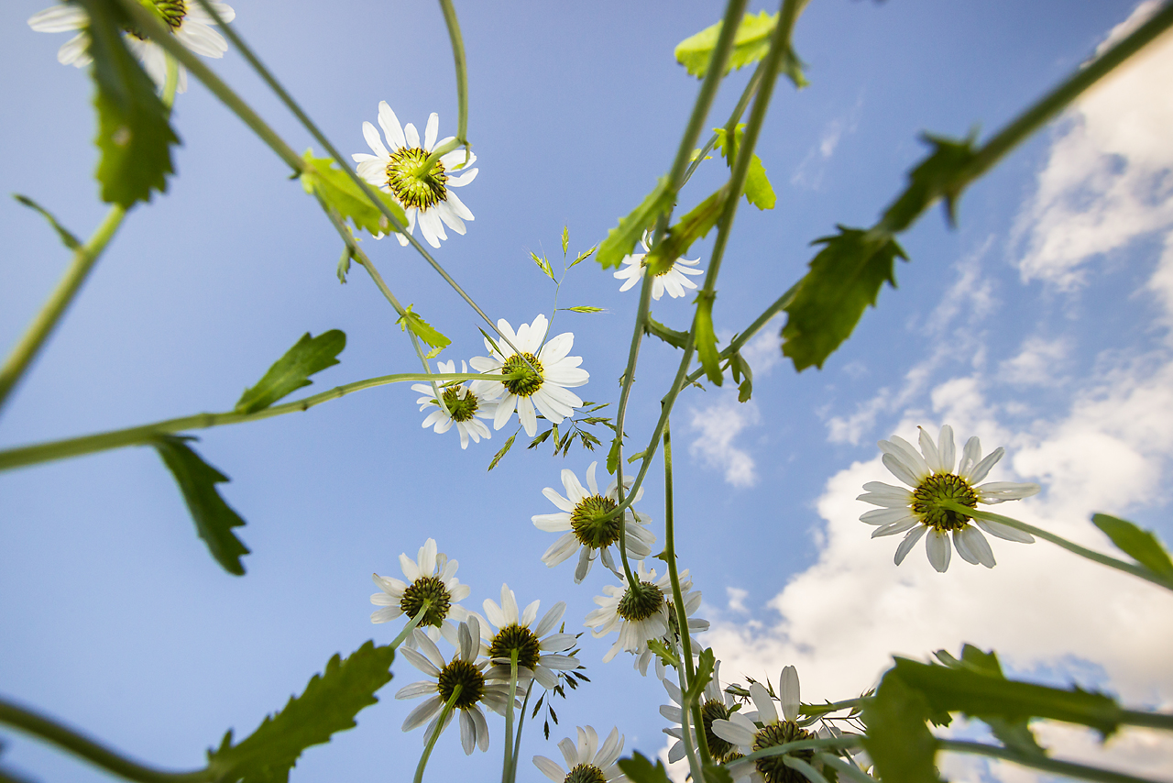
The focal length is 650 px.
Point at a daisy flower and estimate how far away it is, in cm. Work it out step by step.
Position in the image: (937, 490)
Edge pixels: (865, 485), (1034, 539)
Span in the image = sqrt((1034 - 865)^2 + (539 - 485)^2) = 177 px
Real span: about 4.7 cm
Depth = focal length * real span / span in the image = 650 * 4.7 / 177 = 17.3 cm
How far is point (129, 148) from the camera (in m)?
0.07
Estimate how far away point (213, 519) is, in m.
0.09
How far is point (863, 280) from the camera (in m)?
0.08
